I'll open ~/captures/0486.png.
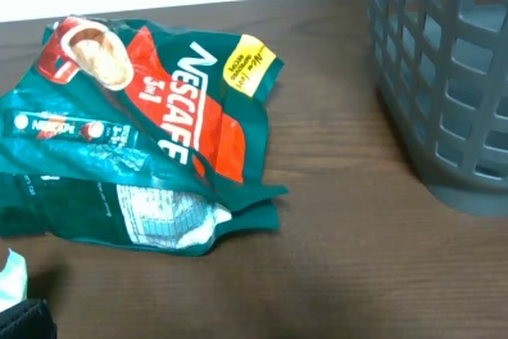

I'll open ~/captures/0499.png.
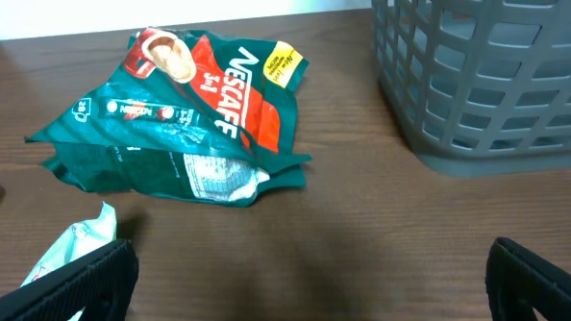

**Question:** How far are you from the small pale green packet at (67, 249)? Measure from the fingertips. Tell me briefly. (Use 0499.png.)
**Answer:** approx 0.181 m

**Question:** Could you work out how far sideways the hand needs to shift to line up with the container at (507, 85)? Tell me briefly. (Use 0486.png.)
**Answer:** Roughly 0.118 m right.

